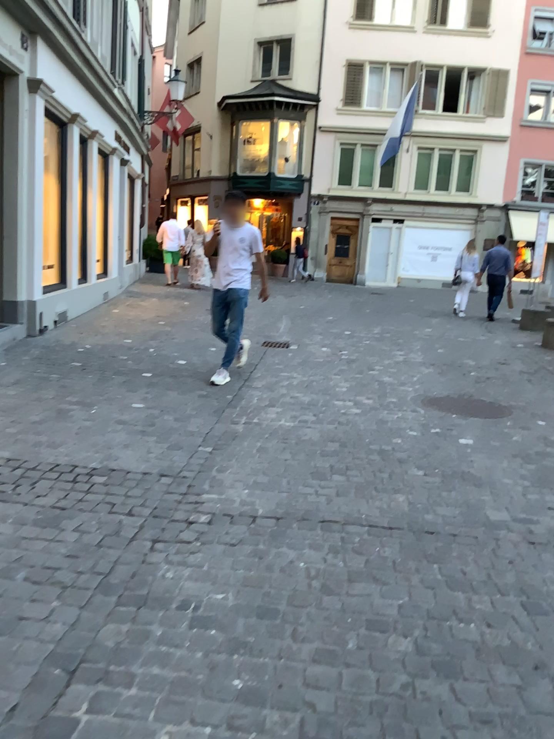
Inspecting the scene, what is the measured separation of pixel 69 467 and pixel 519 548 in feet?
7.66

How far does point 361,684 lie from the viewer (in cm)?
185

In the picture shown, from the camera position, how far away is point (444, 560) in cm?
261

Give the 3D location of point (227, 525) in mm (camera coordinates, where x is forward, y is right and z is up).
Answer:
(2857, -223, -762)

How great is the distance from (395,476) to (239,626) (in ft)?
5.51

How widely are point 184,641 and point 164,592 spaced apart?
30 cm

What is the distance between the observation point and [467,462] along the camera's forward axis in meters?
3.85

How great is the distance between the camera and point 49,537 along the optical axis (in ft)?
8.63

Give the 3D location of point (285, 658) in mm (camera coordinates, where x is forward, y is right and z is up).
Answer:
(1948, 31, -940)

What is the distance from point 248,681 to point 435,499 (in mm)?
1703

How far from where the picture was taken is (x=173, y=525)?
2.83m

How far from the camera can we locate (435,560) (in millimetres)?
2609

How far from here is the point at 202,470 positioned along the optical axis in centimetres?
352

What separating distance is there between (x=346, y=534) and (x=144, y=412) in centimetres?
217

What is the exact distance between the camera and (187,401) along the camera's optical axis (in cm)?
489

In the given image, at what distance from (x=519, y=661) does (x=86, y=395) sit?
12.0 ft

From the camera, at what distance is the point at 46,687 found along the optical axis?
5.84 ft

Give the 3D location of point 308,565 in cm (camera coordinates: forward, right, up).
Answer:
(252, 13, -84)

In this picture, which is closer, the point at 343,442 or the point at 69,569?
the point at 69,569
